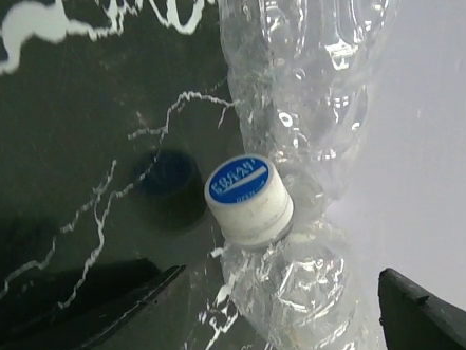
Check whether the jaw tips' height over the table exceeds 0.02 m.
yes
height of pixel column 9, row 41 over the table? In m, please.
0.000 m
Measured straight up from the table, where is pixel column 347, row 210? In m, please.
0.043 m
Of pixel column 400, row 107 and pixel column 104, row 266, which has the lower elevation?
pixel column 104, row 266
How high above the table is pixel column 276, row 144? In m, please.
0.019 m
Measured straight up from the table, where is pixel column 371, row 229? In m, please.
0.059 m
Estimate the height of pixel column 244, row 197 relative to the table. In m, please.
0.024 m
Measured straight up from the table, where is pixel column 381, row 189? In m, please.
0.064 m
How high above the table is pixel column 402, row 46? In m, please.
0.069 m
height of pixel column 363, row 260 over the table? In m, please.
0.055 m
